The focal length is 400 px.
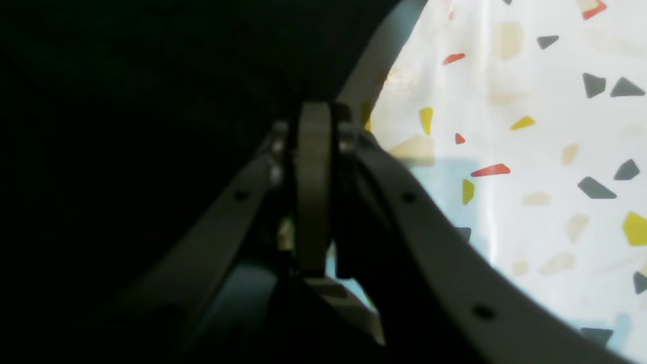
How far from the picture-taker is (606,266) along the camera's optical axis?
0.484 feet

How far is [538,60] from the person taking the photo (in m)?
0.137

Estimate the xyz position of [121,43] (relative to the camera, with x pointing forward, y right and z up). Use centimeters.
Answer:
(15.3, -7.9, 5.4)

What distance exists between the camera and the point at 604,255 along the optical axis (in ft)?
0.482

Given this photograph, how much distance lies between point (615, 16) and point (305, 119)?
4.41 inches

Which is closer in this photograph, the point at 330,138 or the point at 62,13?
the point at 330,138

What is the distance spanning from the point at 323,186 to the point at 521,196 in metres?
0.089

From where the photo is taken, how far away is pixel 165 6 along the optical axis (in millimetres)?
149

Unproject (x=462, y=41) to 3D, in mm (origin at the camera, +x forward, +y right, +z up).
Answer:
(140, 49, 50)

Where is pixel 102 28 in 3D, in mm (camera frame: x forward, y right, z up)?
(154, -87, 61)

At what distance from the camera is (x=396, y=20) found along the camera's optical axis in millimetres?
138

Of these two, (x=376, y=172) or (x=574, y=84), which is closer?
(x=376, y=172)

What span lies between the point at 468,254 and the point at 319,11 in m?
0.101

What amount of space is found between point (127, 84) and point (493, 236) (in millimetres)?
152

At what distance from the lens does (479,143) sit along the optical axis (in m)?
0.147

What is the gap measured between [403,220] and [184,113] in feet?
0.346

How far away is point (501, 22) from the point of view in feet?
0.449

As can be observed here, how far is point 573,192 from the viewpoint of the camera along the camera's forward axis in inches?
5.69

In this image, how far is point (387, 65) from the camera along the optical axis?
0.145m

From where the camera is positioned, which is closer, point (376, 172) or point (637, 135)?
point (376, 172)

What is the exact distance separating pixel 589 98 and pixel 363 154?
0.308 ft
